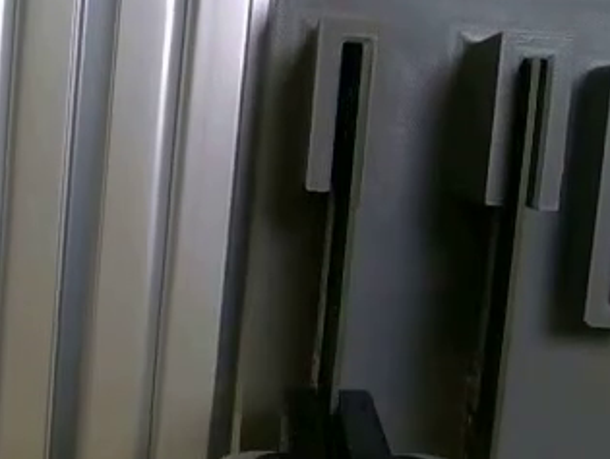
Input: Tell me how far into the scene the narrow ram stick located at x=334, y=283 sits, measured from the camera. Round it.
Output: About 0.17 meters.
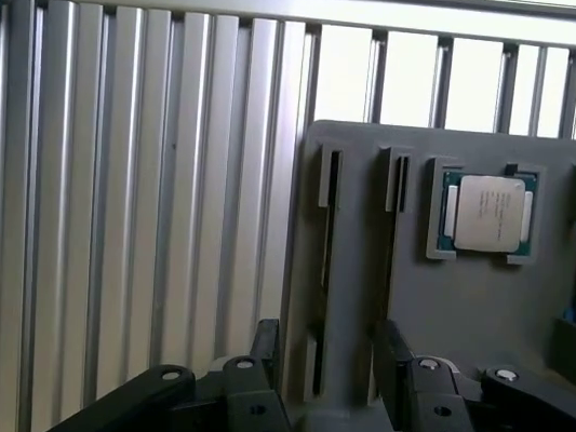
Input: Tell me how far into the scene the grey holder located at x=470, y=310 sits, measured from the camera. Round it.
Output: About 0.26 meters.
